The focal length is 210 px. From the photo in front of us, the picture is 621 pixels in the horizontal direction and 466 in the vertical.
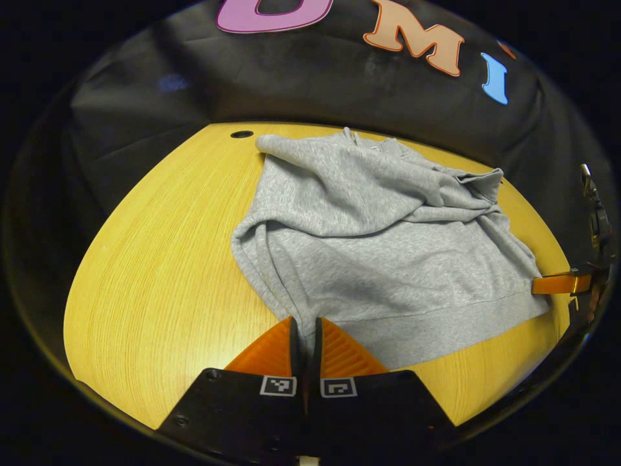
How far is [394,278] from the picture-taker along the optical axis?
16.3 cm

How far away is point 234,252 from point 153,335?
11.3cm

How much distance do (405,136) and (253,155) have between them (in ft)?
1.426

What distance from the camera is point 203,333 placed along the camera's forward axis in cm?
12.5

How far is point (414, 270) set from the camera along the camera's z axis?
0.171 metres

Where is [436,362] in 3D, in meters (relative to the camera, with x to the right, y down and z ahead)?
(0.105, 0.121, 0.115)

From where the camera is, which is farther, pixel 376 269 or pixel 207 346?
pixel 376 269

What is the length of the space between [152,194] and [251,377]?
0.945ft

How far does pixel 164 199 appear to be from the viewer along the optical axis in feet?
0.727

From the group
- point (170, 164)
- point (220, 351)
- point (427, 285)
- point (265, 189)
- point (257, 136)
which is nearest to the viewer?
point (220, 351)

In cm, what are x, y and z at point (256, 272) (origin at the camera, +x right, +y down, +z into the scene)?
(-4.4, 3.6, 16.1)

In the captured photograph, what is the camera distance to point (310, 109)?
41.9 cm

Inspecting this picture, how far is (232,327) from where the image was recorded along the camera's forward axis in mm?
133

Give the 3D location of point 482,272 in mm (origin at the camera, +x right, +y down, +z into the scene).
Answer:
(191, 49, 167)

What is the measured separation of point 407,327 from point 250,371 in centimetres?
12.2

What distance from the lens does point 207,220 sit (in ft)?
0.673

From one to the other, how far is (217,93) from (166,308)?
51.8 centimetres

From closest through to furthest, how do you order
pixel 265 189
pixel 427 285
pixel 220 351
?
pixel 220 351 → pixel 427 285 → pixel 265 189

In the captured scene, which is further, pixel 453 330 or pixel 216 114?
pixel 216 114

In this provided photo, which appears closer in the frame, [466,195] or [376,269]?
[376,269]

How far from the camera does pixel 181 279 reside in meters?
0.153

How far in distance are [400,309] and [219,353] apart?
0.144 metres

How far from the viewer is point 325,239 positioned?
0.191 m
